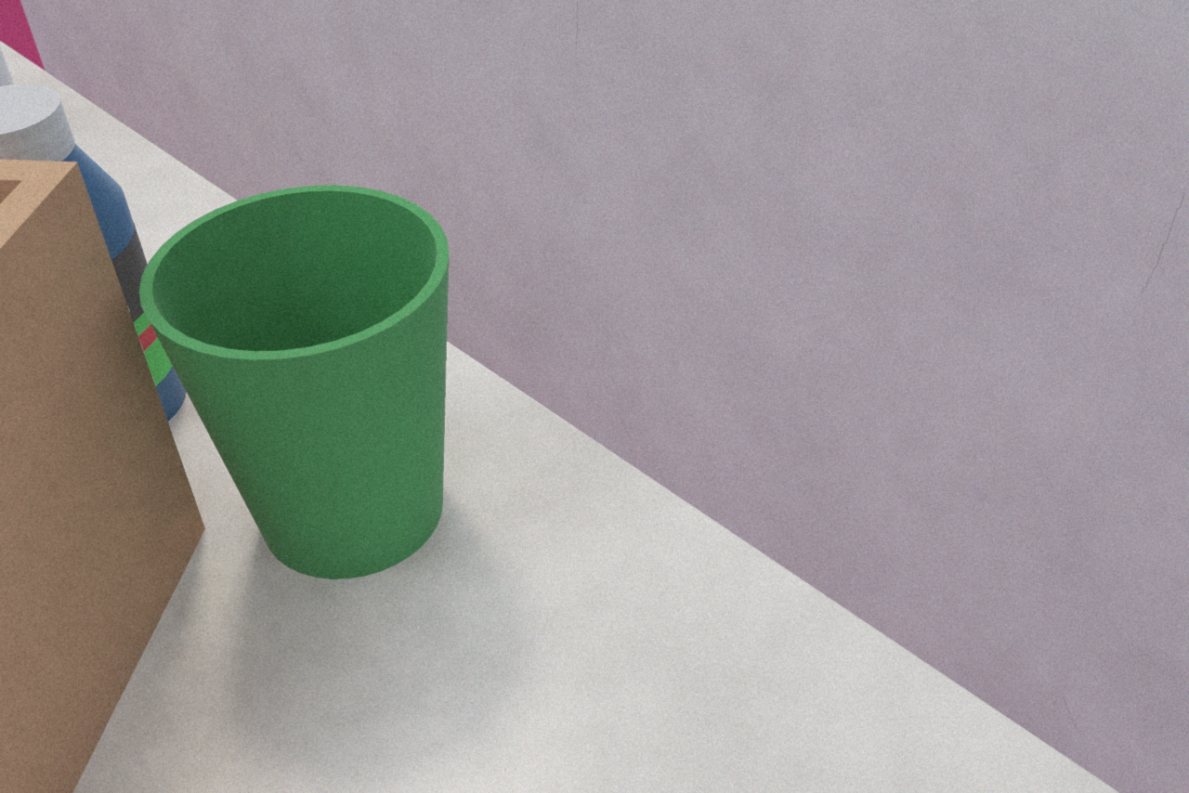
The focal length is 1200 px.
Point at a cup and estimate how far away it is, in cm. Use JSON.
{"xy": [322, 409], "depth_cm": 28.0}
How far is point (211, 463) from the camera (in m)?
0.368
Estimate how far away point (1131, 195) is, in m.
0.448
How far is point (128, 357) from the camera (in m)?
0.297
